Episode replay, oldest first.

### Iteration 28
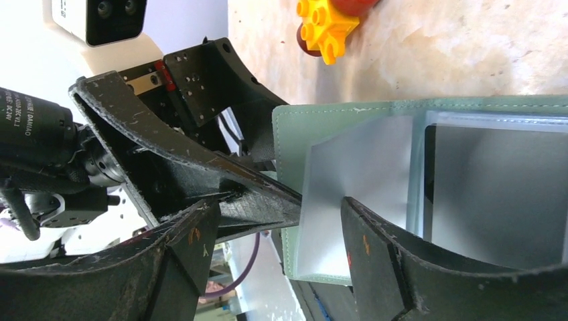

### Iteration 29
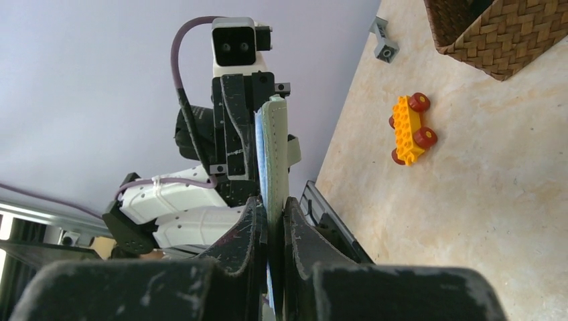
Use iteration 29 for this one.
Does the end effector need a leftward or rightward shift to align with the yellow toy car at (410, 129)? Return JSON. {"answer": "right"}
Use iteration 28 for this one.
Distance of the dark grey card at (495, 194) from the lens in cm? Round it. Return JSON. {"answer_cm": 11}
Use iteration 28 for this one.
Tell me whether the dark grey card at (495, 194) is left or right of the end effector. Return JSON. {"answer": "right"}
